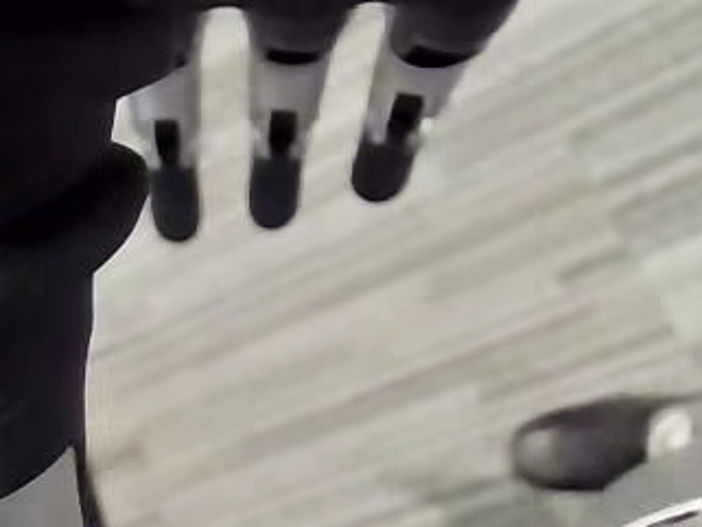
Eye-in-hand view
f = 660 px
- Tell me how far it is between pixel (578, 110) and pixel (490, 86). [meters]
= 0.076
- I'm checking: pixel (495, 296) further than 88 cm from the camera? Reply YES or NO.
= NO
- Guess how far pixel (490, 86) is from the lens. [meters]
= 0.626
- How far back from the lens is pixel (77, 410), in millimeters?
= 72
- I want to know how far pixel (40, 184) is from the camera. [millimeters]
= 54
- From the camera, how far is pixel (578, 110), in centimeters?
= 60.4
